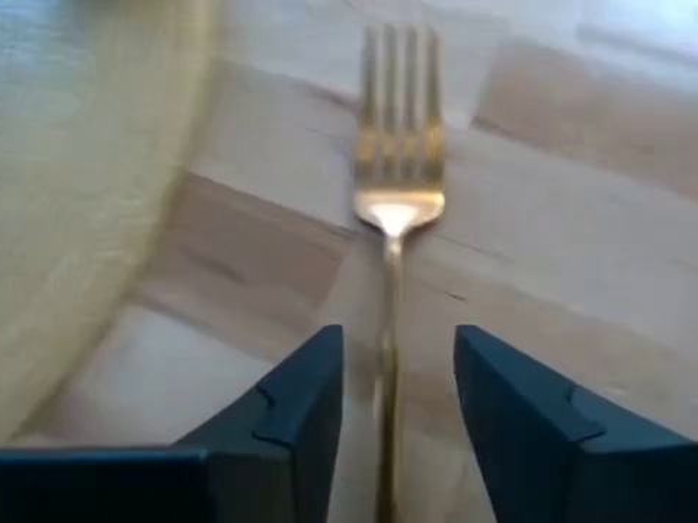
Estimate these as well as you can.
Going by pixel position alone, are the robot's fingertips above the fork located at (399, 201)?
no
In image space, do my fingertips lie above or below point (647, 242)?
below
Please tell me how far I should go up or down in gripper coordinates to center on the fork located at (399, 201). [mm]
up by 25 mm
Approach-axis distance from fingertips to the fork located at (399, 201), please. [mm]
around 35 mm
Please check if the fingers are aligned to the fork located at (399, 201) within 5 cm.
yes
